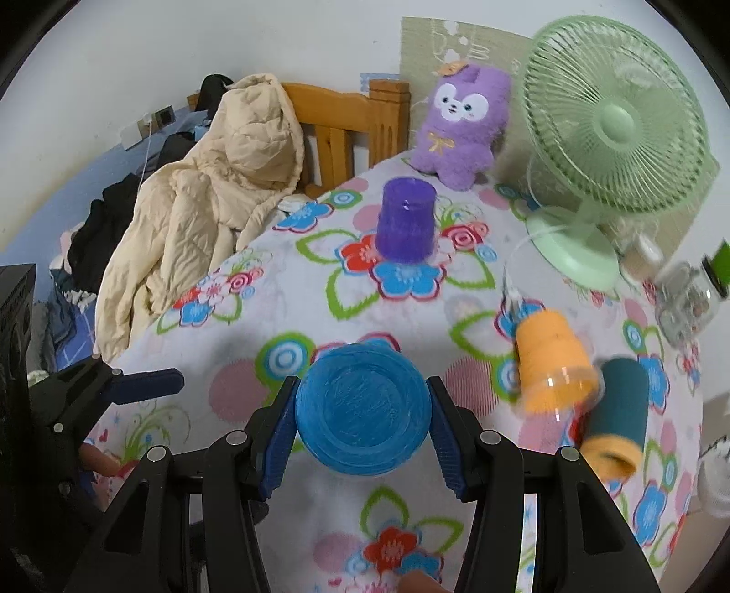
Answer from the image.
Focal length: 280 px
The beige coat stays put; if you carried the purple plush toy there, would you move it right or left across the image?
left
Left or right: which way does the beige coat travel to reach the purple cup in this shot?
right
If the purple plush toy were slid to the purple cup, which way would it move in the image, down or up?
down
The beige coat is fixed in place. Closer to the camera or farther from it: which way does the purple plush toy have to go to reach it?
farther
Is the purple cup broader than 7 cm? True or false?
False.
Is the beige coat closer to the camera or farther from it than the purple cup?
farther
